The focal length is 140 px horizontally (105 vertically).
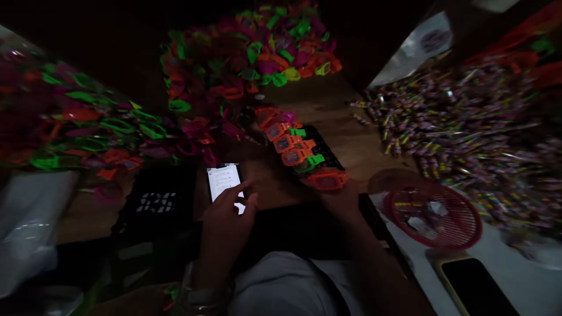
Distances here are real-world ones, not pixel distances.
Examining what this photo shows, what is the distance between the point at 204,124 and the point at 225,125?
0.218 ft

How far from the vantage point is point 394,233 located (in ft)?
0.858

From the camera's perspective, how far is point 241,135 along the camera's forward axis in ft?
1.132

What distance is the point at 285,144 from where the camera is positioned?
23.0cm

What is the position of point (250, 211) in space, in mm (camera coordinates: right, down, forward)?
(-37, 99, 197)

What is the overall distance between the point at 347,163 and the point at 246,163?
0.760 ft

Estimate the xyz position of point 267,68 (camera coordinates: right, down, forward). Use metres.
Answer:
(-0.026, -0.350, 0.405)

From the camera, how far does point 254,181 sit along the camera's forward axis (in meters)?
0.305

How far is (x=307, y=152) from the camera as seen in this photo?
0.718 ft

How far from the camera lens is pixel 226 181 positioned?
30.2 cm

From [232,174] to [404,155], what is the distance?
39.3 centimetres

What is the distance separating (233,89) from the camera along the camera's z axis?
39.9 centimetres

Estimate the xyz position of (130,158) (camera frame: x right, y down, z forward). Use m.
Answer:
(-0.357, 0.001, 0.336)

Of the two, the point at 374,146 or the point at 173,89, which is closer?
the point at 374,146

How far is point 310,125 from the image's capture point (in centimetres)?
36.1

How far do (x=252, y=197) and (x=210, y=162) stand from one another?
159mm

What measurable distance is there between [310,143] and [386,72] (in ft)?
1.082

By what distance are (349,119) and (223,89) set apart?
0.369 m

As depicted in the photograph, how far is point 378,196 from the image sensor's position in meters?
0.295
